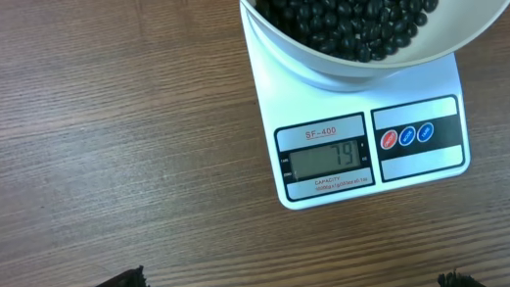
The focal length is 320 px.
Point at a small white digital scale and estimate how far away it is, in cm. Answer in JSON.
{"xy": [374, 140], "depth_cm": 23.8}
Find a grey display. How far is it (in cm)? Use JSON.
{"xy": [331, 158], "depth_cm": 23.6}
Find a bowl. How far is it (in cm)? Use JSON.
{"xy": [461, 19], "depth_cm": 18.7}
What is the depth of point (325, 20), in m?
0.200
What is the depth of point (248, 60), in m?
0.251
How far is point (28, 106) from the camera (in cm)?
24.1
